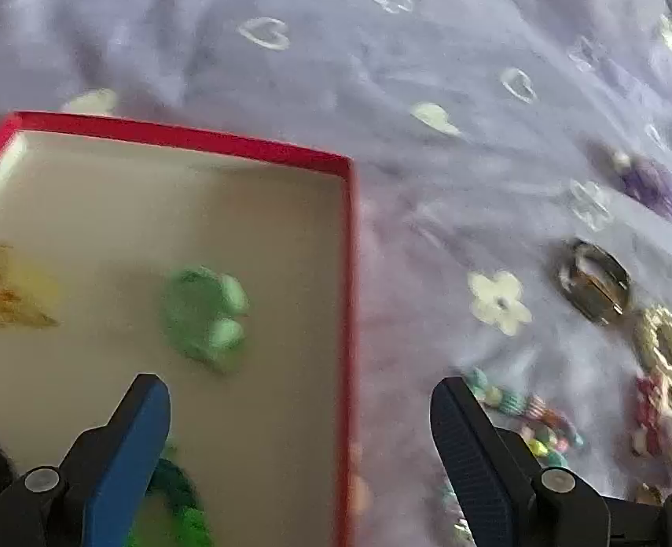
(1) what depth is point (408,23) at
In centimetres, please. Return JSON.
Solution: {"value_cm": 39.5}
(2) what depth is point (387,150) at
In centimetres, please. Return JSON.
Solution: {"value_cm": 31.1}
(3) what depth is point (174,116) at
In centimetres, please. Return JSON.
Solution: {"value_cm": 28.3}
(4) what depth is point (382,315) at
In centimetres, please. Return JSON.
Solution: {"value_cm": 24.6}
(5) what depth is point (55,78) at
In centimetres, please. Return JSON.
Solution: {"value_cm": 27.2}
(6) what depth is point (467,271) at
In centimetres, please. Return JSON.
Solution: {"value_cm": 27.9}
